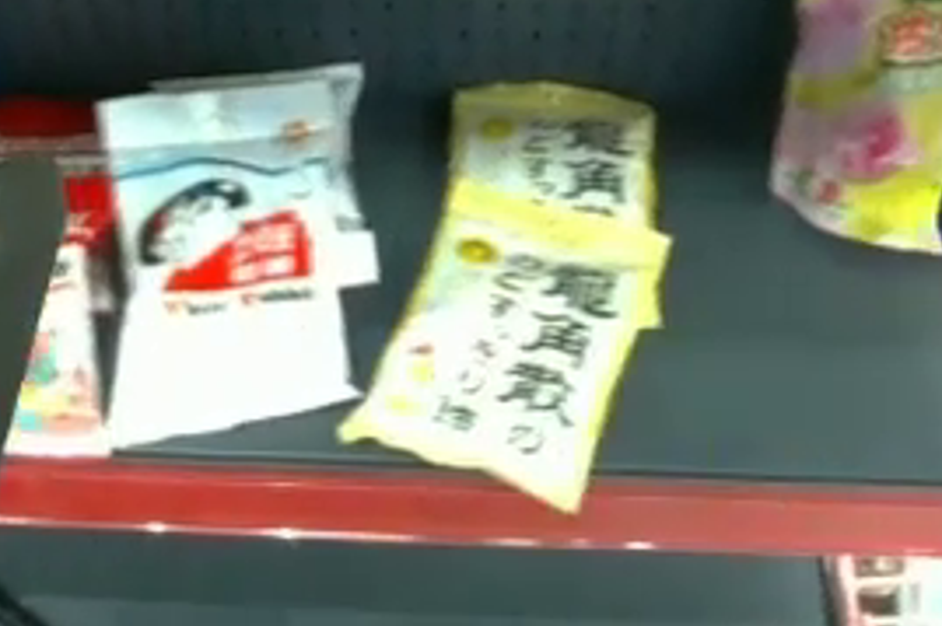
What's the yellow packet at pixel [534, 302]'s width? That'd be about 0.123 meters.
